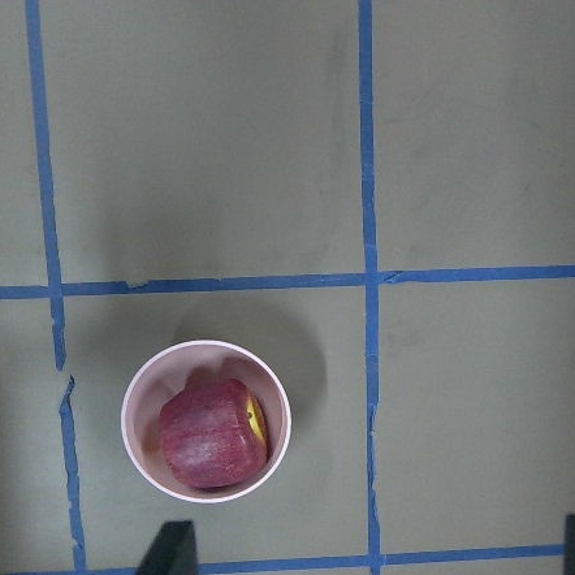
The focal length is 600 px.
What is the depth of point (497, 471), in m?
0.50
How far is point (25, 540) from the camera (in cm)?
48.8
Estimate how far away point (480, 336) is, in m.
0.48
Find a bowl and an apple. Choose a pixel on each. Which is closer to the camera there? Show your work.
Bowl: pixel (197, 361), depth ≈ 46.5 cm
Apple: pixel (212, 426), depth ≈ 42.1 cm
Comparison: 42.1 < 46.5
Closer to the camera: apple
